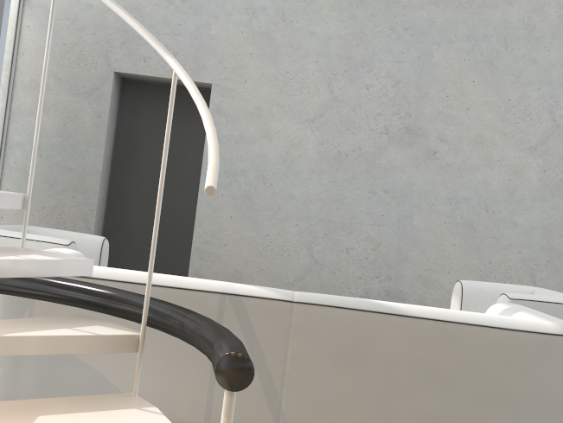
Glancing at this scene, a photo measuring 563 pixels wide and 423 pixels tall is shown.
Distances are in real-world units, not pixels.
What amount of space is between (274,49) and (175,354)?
4279mm

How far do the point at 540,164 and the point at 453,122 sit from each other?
34.6 inches

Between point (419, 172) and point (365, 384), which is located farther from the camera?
point (419, 172)

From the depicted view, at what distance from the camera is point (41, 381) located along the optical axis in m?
3.23

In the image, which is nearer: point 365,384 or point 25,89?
point 365,384

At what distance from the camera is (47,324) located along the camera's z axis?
2475mm

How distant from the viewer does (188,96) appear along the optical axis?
7.31 meters

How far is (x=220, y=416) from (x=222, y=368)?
142cm

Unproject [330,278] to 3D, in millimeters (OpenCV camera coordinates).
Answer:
(448, 604, 6995)

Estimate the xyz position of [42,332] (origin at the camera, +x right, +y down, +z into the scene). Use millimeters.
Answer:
(-728, 369, 2342)

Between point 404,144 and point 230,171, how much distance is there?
1.60 m

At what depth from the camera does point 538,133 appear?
23.0ft

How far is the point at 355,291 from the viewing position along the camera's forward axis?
7000 mm

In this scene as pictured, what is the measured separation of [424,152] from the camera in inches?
276

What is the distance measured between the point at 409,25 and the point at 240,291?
4.45 meters

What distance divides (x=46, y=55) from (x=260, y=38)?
430cm

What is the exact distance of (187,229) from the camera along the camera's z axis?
288 inches

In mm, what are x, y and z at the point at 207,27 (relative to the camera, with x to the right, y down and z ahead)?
(-679, -1681, 6955)

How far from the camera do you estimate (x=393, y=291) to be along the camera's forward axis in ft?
23.0

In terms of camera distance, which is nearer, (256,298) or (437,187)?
(256,298)

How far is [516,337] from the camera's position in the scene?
327cm
